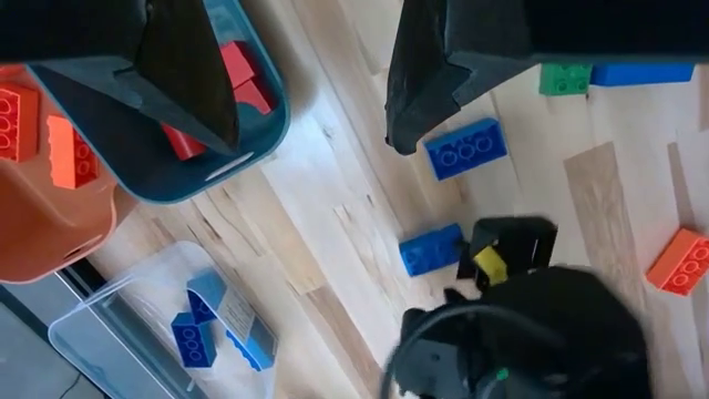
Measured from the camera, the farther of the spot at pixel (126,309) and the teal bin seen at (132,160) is the spot at pixel (126,309).
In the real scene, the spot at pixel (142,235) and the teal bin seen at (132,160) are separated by 12.5cm, point to point.
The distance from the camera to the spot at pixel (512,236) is 24.6cm.
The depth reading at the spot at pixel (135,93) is 6.8cm.
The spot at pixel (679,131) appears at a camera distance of 32.4cm.
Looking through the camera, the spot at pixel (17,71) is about 30.7cm away.
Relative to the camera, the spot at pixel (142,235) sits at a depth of 37.7cm.
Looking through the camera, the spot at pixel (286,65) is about 31.1cm away.
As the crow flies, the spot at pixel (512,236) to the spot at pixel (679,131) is 22.2cm.
